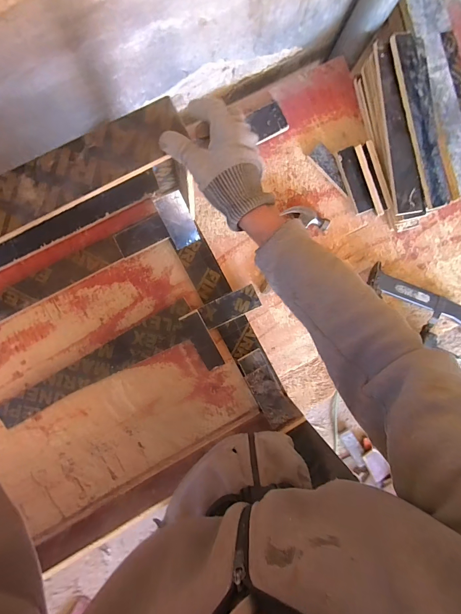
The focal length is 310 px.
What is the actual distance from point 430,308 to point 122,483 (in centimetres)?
91.2

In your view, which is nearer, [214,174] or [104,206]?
[214,174]

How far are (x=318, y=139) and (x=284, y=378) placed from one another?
62.6cm

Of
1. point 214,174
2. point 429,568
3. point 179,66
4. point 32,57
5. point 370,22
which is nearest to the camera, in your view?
point 429,568

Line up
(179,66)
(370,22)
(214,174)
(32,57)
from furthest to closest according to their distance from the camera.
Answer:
(370,22) → (179,66) → (32,57) → (214,174)

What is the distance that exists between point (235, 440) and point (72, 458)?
0.45 metres

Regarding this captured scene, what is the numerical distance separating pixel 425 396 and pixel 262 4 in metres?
0.72

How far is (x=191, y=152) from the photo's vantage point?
0.35m

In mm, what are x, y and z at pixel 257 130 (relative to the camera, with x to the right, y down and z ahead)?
(65, -433, 750)

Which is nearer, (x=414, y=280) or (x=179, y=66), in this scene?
(x=179, y=66)

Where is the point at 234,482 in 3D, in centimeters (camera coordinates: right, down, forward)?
(0.6, 26.9, 46.9)

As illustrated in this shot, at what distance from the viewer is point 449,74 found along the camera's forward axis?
2.454ft

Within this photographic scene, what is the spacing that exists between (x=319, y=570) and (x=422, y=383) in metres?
0.17

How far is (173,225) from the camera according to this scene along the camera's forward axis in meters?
0.67

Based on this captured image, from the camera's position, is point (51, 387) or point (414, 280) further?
point (414, 280)

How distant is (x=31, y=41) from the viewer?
42.9 cm

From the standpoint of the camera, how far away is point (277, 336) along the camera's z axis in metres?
0.81

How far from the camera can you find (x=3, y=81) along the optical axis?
458 mm

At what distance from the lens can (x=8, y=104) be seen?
0.50 m

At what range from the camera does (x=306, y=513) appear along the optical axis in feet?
0.94

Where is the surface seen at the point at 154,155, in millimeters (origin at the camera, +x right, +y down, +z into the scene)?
(-91, -182, 369)

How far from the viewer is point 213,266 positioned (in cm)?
76.5

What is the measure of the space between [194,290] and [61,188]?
419 millimetres
